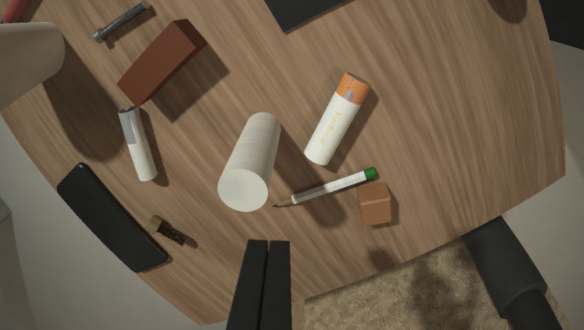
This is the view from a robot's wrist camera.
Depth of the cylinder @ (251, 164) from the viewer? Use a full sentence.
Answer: The distance between the camera and the cylinder @ (251, 164) comes out to 16.0cm.
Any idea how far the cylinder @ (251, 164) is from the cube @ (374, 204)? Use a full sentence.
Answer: The cube @ (374, 204) lies at a distance from the cylinder @ (251, 164) of about 12.2cm.
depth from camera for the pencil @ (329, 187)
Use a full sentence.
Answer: The depth at the pencil @ (329, 187) is 25.3cm.
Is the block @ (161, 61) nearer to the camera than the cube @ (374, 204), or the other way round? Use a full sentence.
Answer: Between the cube @ (374, 204) and the block @ (161, 61), the one closer to the camera is the block.
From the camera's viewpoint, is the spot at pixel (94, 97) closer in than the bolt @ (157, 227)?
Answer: Yes.
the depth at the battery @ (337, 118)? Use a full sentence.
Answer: From the lens, the battery @ (337, 118) is about 20.9cm away.
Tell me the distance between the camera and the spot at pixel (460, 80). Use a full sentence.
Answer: Relative to the camera, the spot at pixel (460, 80) sits at a depth of 20.9cm.
